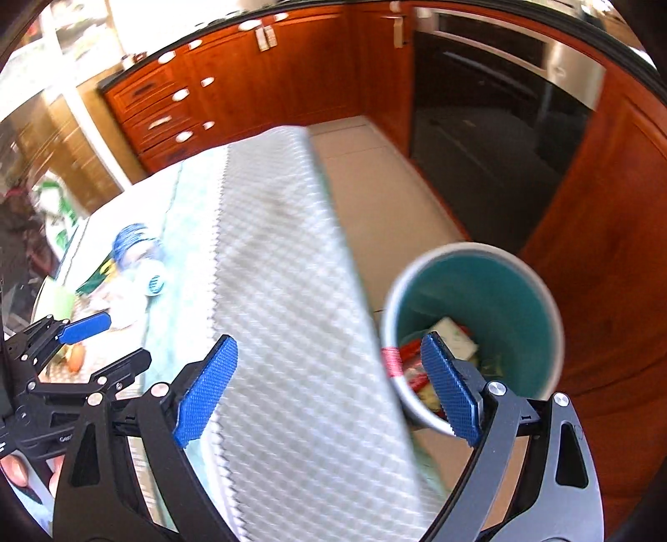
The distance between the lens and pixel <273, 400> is seventeen centimetres.
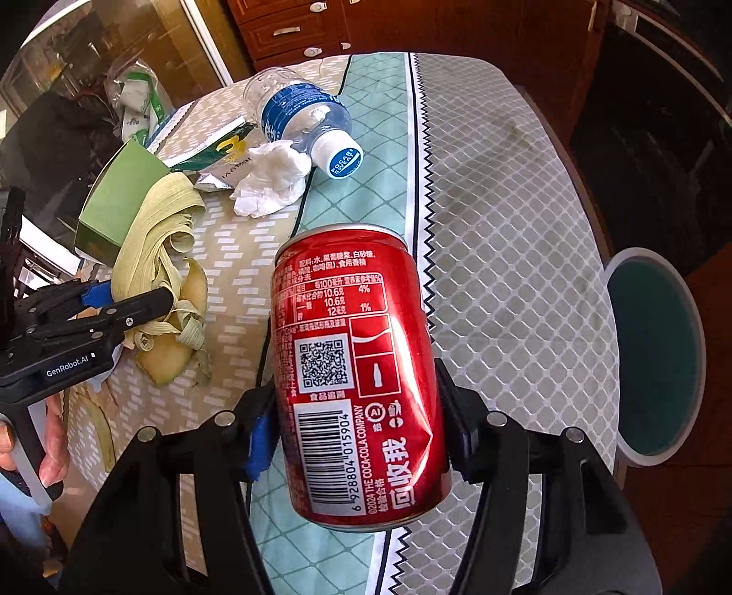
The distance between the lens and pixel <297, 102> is sixteen centimetres.
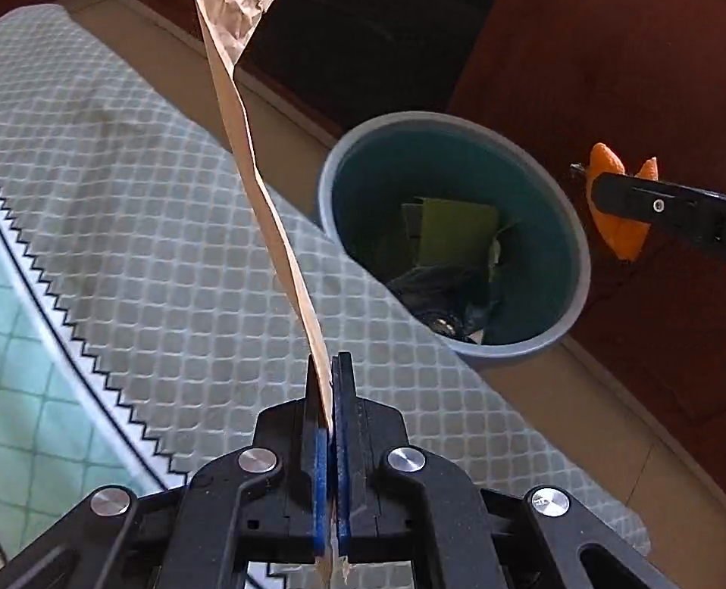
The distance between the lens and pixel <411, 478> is eight centimetres.
